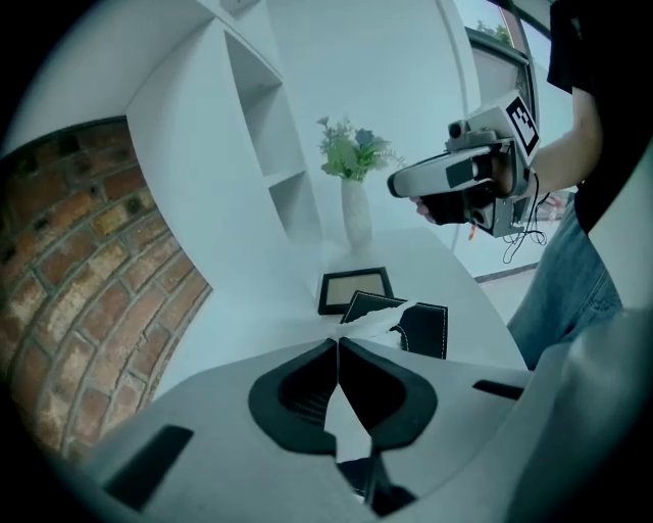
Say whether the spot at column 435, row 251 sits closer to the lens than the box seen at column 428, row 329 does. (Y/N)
N
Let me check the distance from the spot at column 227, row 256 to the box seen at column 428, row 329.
313 mm
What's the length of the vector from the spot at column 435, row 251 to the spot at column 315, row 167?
400 mm
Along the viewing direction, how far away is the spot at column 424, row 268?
335 mm
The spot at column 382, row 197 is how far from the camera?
487 mm
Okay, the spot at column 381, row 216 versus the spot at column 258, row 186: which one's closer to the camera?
the spot at column 258, row 186
